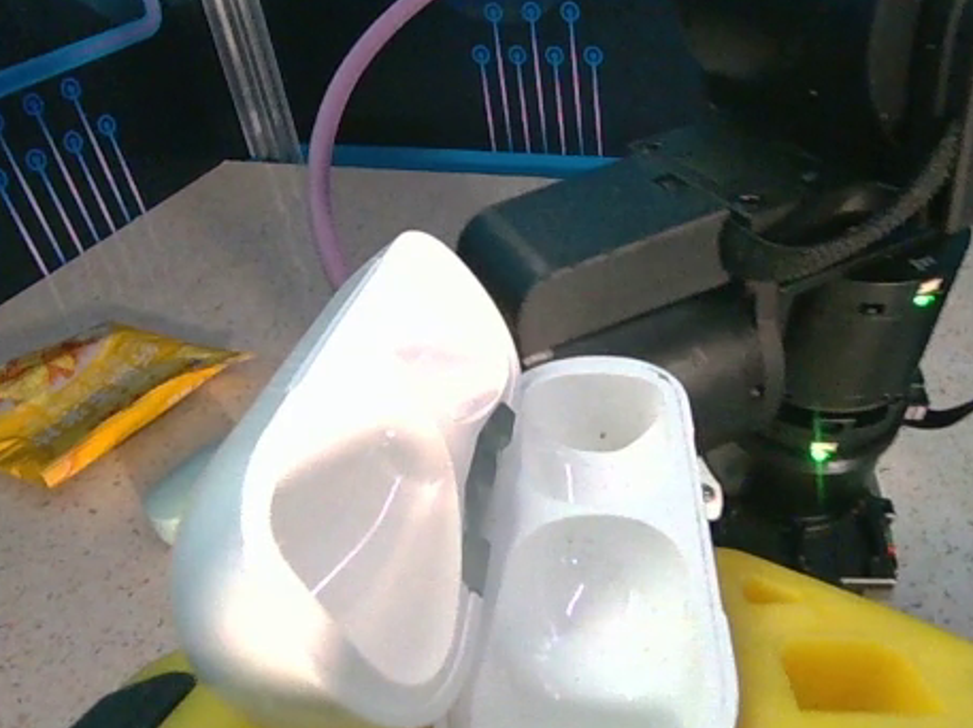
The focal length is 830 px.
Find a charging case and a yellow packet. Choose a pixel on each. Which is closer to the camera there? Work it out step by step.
Charging case: pixel (456, 546), depth ≈ 6.6 cm
Yellow packet: pixel (35, 418), depth ≈ 48.2 cm
Compare the depths: 6.6 < 48.2
Answer: charging case
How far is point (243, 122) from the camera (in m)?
0.86
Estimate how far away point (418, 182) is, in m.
0.76
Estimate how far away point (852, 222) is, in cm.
17.6
